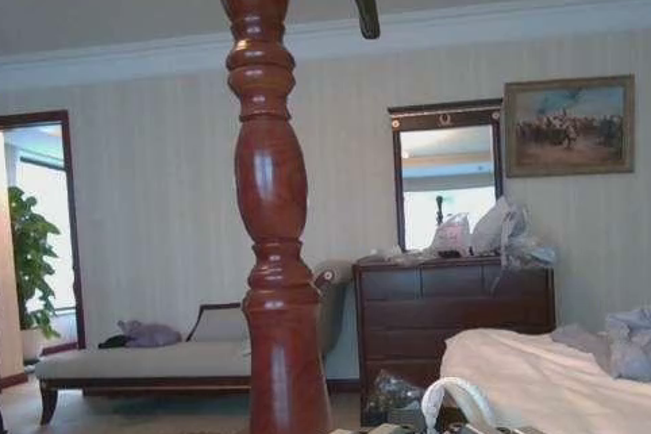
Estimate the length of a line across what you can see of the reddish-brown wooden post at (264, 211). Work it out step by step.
True span ~ 6.9 cm
Edges: (241, 213), (306, 208)
Apparent span = sqrt((306 - 241)**2 + (213 - 208)**2) = 65 px
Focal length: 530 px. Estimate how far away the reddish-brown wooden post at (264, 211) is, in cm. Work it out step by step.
Depth = focal length * true span / apparent span = 530 * 6.9 / 65 = 56.3 cm
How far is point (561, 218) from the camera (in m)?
3.434
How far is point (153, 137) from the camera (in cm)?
371.4
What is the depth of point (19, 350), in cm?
443.9
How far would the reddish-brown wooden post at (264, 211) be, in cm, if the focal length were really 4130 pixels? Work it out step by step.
Depth = focal length * true span / apparent span = 4130 * 6.9 / 65 = 438.4 cm
